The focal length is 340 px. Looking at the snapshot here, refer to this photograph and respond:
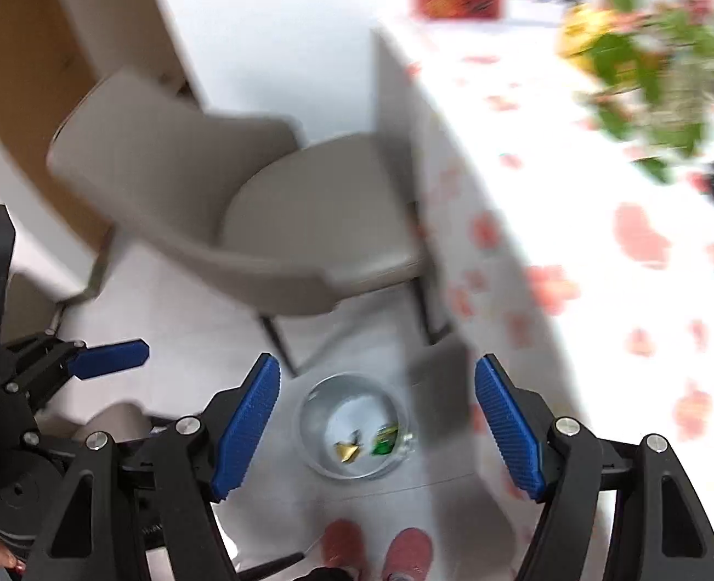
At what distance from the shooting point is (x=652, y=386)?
0.518 ft

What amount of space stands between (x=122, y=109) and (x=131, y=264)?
46.88 inches

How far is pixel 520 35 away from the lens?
1.516 feet

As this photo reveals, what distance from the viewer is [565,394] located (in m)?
0.189

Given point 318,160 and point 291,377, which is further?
point 291,377

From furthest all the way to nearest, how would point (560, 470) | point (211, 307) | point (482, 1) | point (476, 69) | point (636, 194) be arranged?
point (211, 307)
point (482, 1)
point (476, 69)
point (636, 194)
point (560, 470)

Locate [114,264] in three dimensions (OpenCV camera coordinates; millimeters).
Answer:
(-1250, -111, 1405)

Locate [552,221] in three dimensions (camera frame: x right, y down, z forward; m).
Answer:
(0.159, -0.055, 0.238)

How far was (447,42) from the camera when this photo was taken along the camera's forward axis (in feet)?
1.496

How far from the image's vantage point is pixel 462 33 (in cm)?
47.9

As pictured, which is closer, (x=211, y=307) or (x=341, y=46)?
(x=341, y=46)

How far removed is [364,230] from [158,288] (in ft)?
3.535

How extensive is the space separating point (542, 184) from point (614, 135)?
0.533 feet

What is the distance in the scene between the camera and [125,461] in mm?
70

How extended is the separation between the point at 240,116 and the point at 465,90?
0.584 m

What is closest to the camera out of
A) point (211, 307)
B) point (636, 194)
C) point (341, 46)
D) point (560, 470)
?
point (560, 470)

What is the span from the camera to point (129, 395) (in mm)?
1042

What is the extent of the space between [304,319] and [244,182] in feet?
1.581

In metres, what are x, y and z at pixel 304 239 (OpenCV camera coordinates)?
(-0.106, -0.101, 0.659)

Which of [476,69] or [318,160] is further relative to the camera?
[318,160]

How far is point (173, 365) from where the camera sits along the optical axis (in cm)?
107.8

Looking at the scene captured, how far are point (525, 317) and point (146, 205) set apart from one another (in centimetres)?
50.8

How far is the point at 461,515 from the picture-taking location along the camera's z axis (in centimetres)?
71.5
